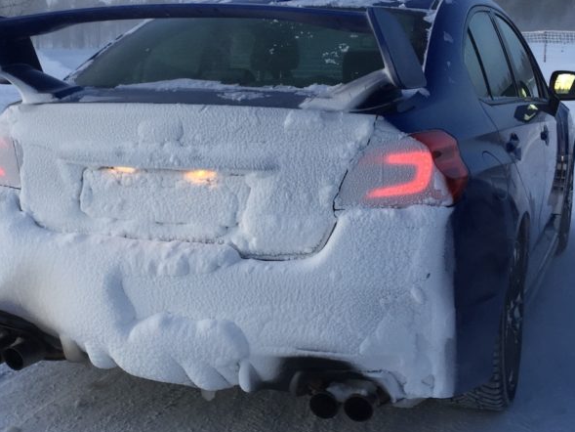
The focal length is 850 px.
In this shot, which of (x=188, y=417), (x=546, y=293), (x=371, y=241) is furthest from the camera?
(x=546, y=293)

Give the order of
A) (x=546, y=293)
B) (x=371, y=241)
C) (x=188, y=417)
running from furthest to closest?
(x=546, y=293) > (x=188, y=417) > (x=371, y=241)

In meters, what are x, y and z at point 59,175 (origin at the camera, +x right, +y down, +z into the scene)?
(-0.74, -0.13, 2.72)

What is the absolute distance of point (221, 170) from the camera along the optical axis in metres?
2.54

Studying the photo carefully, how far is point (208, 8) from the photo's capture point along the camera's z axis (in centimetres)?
280

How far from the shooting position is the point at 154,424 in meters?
3.09

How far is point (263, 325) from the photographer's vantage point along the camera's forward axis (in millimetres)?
2491

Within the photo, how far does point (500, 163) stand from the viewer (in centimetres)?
310

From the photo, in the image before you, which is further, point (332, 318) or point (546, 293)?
point (546, 293)

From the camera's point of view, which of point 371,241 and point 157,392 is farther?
point 157,392

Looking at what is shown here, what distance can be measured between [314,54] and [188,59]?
0.49 meters

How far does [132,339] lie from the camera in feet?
8.46

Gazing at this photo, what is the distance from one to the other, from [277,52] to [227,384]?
1.31m

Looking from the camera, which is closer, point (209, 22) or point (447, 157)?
point (447, 157)

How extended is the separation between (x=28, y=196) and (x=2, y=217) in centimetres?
12

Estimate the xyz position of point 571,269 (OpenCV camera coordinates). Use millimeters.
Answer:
(1737, 326, 5476)

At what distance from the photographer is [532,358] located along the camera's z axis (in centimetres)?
395

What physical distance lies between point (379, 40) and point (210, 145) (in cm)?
58

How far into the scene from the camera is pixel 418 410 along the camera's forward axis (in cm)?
335

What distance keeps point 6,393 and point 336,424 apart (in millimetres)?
1308

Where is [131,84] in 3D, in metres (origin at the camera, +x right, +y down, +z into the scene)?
(-0.57, -0.48, 3.08)

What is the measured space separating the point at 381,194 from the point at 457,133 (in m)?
0.43

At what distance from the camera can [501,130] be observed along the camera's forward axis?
3.31m
